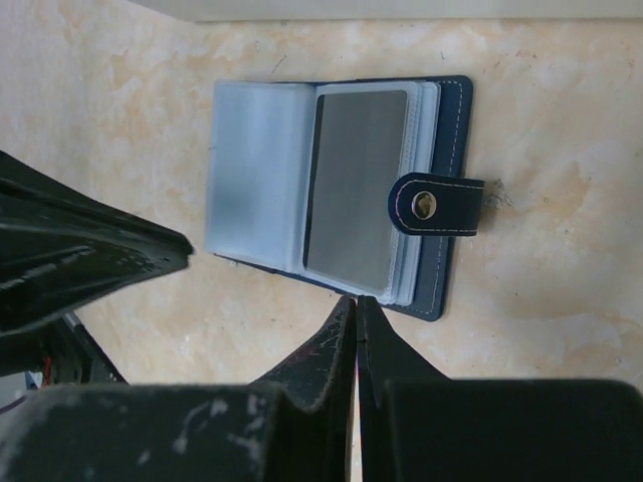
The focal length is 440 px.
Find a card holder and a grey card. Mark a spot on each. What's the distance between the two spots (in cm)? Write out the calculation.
Card holder: at (345, 201), depth ≈ 20.1 cm
Grey card: at (360, 125), depth ≈ 19.4 cm
Gap in the image plane ≈ 3.4 cm
Depth gap = 20.1 - 19.4 = 0.7 cm
Distance = √(gap in the image plane² + depth gap²) = √(3.4² + 0.7²) = 3.5 cm
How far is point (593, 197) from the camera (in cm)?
15.2
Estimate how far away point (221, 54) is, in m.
0.267
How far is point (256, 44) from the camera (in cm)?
24.8
